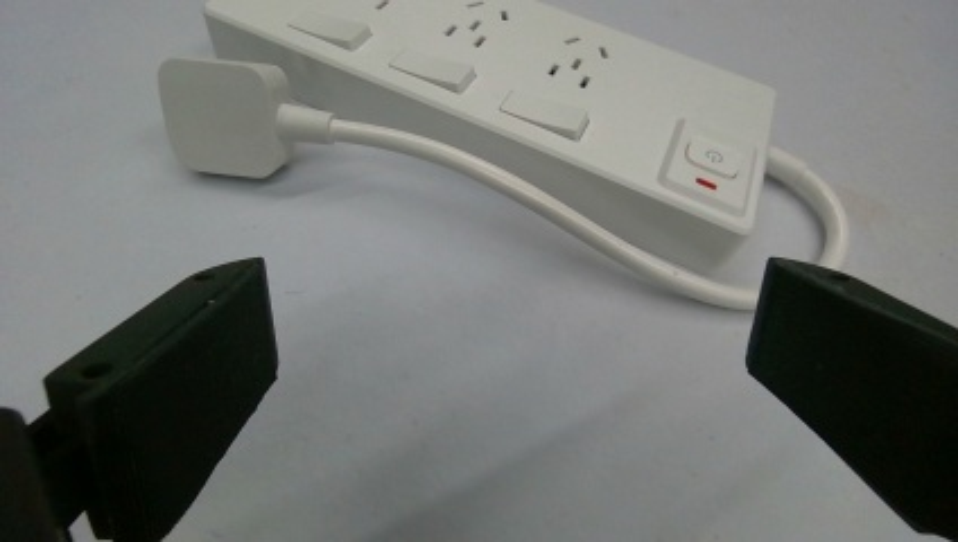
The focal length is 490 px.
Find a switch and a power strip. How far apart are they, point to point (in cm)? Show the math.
Switch: pixel (563, 118), depth ≈ 16.9 cm
Power strip: pixel (624, 125), depth ≈ 17.4 cm
Offset across the image ≈ 2.3 cm
Depth offset = 17.4 − 16.9 = 0.5 cm
Straight-line distance = √(offset across the image² + depth offset²) = √(2.3² + 0.5²) = 2.4 cm
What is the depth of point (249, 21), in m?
0.18
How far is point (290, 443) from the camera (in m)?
0.13
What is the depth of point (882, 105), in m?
0.24
